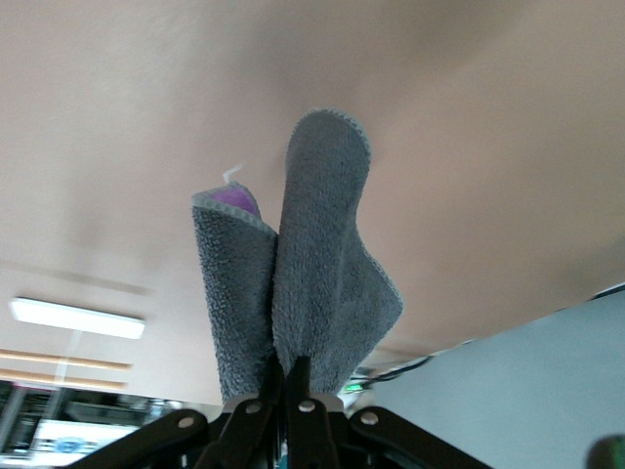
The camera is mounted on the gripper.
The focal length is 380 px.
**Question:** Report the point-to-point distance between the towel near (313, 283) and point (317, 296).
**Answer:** around 0.6cm

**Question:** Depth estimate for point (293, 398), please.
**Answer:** around 12.3cm

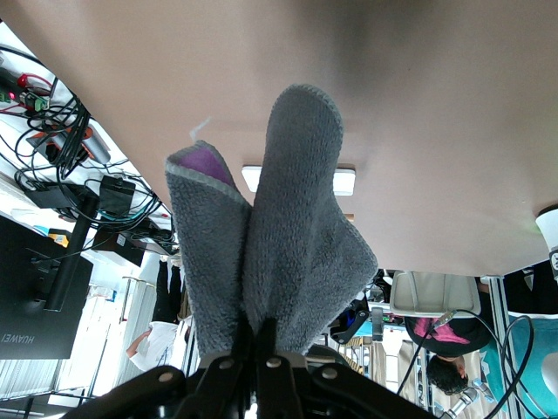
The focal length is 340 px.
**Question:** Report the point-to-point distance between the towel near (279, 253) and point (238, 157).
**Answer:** around 49.8cm

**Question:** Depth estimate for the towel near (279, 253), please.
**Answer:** around 16.1cm

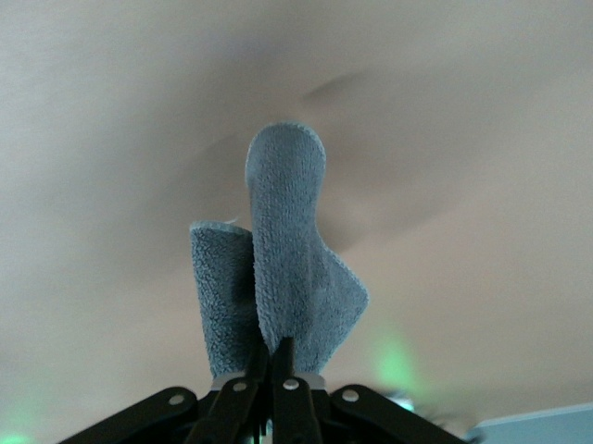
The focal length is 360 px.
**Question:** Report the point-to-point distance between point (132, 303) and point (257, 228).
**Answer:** around 31.9cm

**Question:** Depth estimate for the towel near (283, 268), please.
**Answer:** around 16.2cm

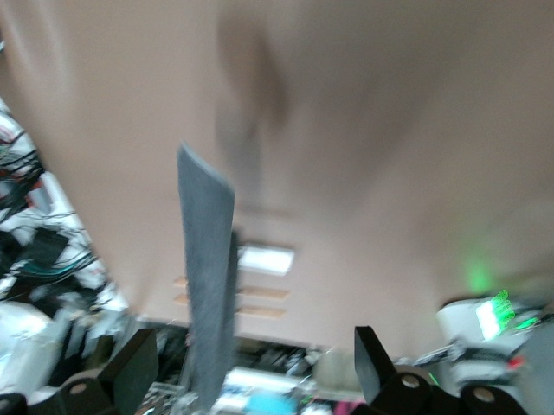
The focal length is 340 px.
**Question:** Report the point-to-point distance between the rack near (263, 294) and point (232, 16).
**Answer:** around 68.3cm

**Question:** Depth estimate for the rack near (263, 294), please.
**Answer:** around 88.3cm

